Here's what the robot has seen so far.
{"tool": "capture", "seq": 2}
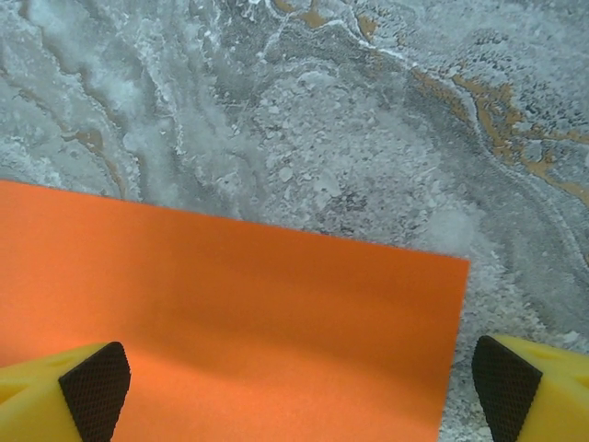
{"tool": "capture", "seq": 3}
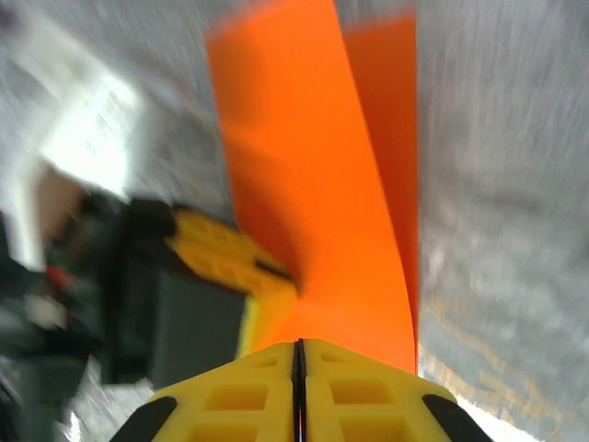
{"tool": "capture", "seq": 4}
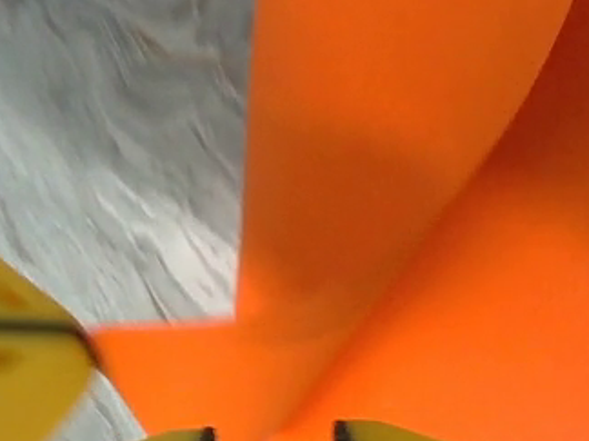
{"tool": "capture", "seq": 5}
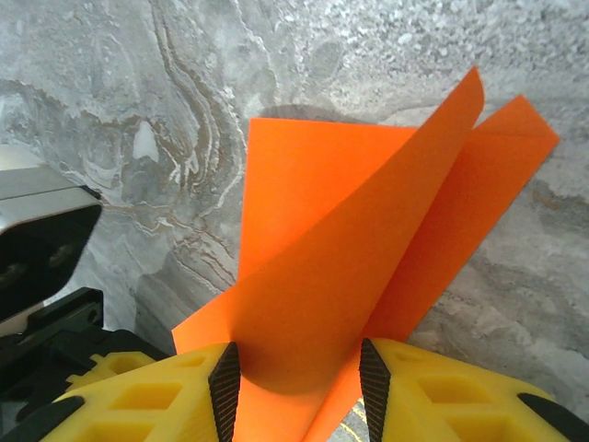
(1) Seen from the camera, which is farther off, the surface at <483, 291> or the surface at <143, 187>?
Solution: surface at <143, 187>
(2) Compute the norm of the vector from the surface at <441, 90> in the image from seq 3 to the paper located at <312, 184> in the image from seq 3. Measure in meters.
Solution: 0.067
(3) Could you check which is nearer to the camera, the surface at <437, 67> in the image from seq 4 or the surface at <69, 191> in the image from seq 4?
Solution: surface at <437, 67> in the image from seq 4
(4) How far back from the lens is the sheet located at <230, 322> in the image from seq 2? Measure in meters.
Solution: 0.108
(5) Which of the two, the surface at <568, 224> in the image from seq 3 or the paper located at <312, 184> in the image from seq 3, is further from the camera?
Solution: paper located at <312, 184> in the image from seq 3
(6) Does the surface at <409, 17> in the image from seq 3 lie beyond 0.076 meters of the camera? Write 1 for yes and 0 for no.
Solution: 1
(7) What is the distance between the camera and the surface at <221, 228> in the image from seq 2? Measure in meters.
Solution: 0.108
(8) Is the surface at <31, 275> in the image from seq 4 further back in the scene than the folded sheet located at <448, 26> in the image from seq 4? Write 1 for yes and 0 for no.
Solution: 1
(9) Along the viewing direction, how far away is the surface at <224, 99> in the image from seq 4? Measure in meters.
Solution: 0.184
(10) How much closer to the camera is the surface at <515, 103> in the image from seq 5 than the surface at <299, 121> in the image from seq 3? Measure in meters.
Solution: 0.098
